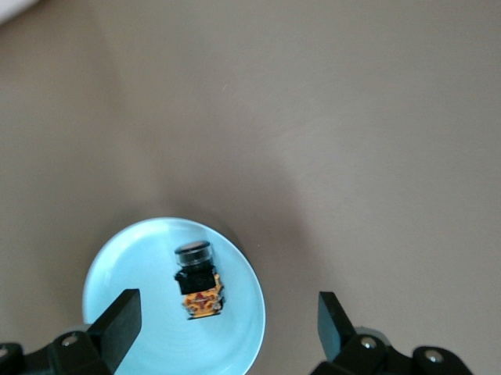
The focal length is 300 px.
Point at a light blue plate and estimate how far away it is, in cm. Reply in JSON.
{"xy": [221, 344], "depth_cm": 30.5}
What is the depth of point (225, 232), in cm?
30.4
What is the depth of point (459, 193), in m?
0.28
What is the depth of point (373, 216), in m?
0.29
